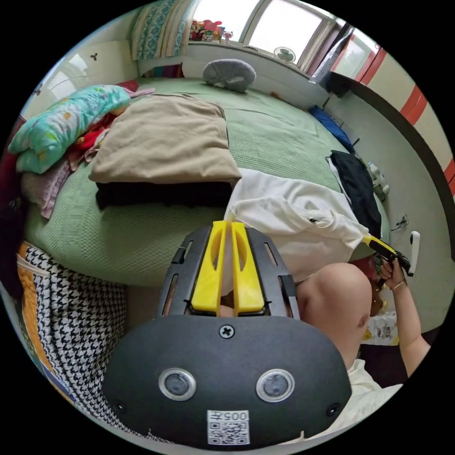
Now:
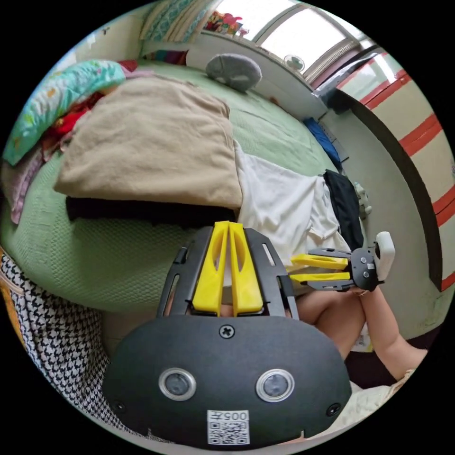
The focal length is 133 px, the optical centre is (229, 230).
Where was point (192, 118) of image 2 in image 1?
[189, 122]
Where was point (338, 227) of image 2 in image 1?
[349, 206]
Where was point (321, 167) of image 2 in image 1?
[328, 150]
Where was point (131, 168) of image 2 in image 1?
[144, 160]
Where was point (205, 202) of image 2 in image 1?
[202, 180]
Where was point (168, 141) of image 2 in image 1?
[170, 141]
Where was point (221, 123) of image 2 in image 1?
[215, 122]
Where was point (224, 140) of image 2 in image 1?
[218, 134]
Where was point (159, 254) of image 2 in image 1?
[170, 228]
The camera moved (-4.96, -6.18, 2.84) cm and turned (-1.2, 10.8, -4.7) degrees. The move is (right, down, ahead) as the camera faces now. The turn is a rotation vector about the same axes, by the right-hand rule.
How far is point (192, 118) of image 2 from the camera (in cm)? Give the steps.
Same point in image 1: (189, 122)
Lens distortion: too large to triangulate
Depth ≈ 19.7 cm
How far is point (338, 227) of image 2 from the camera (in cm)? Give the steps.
Same point in image 1: (349, 206)
Lens distortion: too large to triangulate
Depth ≈ 45.5 cm
